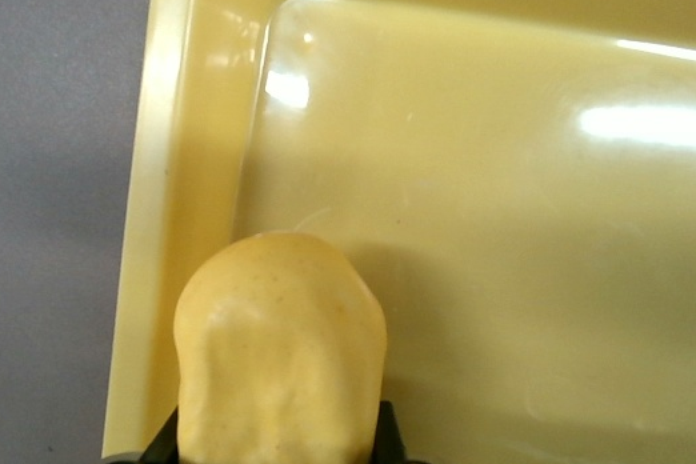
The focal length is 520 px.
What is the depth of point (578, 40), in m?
0.146
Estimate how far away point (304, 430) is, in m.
0.113
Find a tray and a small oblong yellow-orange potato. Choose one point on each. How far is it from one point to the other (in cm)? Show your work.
Tray: pixel (498, 112), depth ≈ 15.4 cm
Small oblong yellow-orange potato: pixel (282, 336), depth ≈ 11.3 cm
Gap across the image ≈ 8.6 cm
Depth gap = 15.4 - 11.3 = 4.1 cm
Straight-line distance = √(gap across the image² + depth gap²) = √(8.6² + 4.1²) = 9.5 cm
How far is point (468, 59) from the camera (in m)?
0.154
